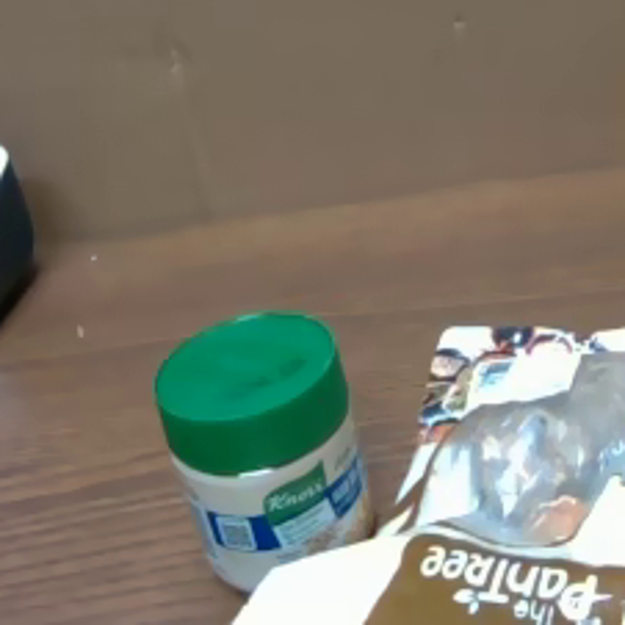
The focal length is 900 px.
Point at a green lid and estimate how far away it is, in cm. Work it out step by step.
Pixel: (253, 391)
Edge pixels: (161, 416), (340, 371)
Apparent span = √((340 − 161)² + (416 − 371)²) = 185 px
Real span ≈ 6.1 cm
Distance = focal length × real span ÷ apparent span = 900 × 6.1 ÷ 185 = 29.7 cm
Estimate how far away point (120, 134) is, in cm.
63.4
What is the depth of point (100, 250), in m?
0.633
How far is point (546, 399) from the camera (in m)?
0.357
